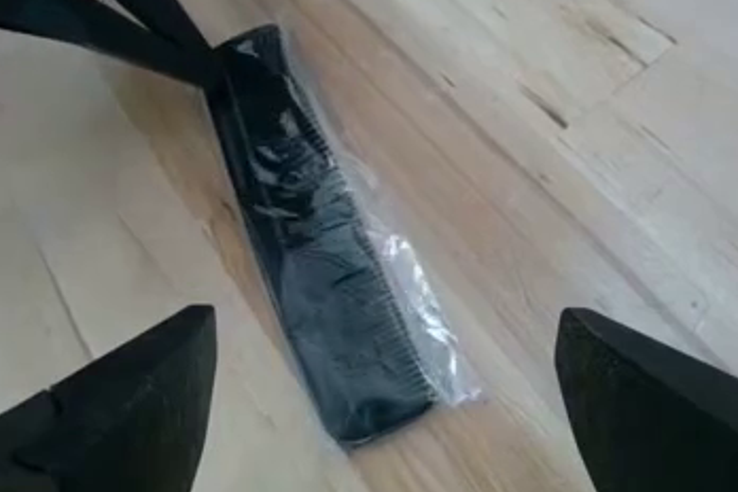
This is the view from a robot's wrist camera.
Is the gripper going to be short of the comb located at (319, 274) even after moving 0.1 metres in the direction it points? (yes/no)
no

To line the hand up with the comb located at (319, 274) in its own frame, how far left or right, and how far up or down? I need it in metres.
left: 0.012 / down: 0.020

